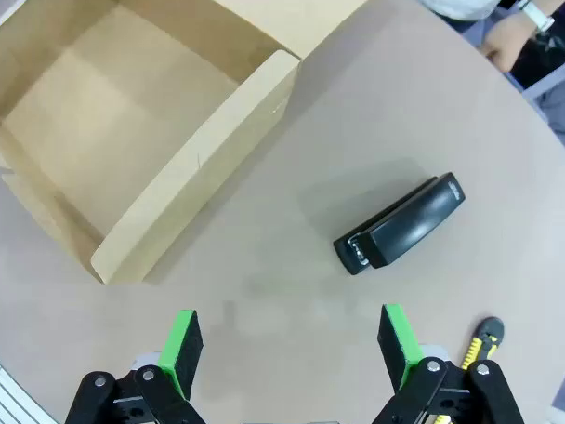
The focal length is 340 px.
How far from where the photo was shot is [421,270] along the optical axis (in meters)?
0.279

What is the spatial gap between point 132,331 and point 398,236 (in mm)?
215

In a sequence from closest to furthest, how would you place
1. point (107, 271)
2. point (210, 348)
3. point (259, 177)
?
point (107, 271), point (210, 348), point (259, 177)

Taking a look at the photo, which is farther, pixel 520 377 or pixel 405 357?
pixel 520 377

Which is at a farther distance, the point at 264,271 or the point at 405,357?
the point at 264,271

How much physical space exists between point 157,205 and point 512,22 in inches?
23.67

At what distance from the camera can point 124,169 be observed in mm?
258

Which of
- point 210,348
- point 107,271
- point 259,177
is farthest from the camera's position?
point 259,177

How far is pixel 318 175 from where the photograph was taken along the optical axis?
28.0cm

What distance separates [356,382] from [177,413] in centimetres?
21.7

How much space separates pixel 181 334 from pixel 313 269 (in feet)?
0.531

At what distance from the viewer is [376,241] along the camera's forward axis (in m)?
0.222

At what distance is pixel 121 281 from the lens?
0.616 ft

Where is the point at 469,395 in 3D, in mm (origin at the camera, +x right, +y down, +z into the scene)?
(57, 56, 81)

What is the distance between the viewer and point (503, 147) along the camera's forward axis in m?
0.317

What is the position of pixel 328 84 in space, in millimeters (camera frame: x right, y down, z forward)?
(43, -119, 296)

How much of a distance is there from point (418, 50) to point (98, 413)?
0.397 metres

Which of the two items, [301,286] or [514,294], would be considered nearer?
[301,286]

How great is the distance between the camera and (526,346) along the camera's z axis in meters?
0.284

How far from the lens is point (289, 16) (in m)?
0.206

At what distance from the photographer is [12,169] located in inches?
7.05

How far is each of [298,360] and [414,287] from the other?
118 mm

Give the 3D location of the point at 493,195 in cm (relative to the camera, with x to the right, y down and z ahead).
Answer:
(22.1, -1.8, 30.4)
